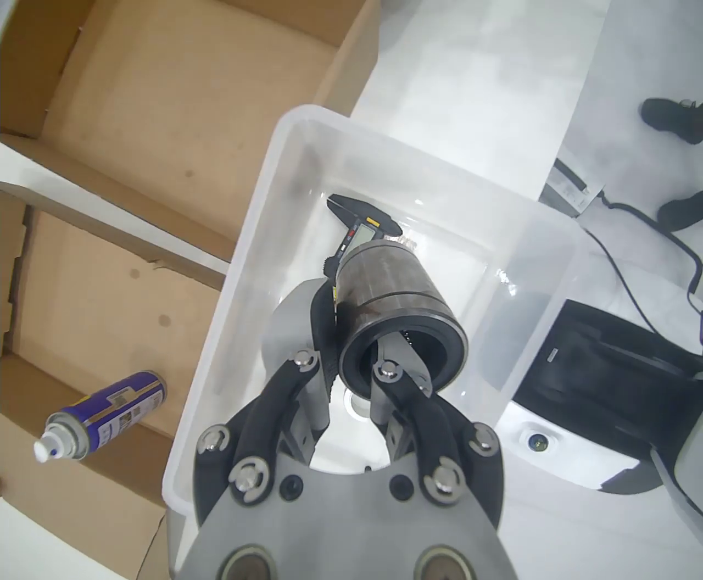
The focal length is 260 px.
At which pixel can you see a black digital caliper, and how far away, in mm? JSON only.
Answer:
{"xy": [355, 224], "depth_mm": 232}

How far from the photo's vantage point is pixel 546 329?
0.158 metres

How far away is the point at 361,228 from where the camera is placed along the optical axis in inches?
9.19

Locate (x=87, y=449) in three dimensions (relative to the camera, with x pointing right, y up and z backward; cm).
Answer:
(-20.7, -11.9, -19.4)

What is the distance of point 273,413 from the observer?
77 mm

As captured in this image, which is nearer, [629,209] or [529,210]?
[529,210]

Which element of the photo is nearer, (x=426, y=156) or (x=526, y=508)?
(x=426, y=156)

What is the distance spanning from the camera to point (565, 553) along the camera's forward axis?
1.014 meters

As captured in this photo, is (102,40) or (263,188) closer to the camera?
(263,188)

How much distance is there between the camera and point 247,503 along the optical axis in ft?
0.183

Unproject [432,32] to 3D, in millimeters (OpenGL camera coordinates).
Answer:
(78, 241, -220)

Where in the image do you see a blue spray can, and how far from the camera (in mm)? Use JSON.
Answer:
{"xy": [102, 410], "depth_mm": 211}

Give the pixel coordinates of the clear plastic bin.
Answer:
(262, 181)

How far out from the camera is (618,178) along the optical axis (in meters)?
0.826

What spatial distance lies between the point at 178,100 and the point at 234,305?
22.9cm

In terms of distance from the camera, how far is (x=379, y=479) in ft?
0.201

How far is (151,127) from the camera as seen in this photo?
24.6 cm

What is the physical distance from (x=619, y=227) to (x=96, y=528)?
1.487 metres

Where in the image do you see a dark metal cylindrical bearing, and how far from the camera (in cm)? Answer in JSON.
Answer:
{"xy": [393, 291], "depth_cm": 11.2}

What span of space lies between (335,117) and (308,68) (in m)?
0.137

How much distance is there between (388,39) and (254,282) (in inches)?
9.76
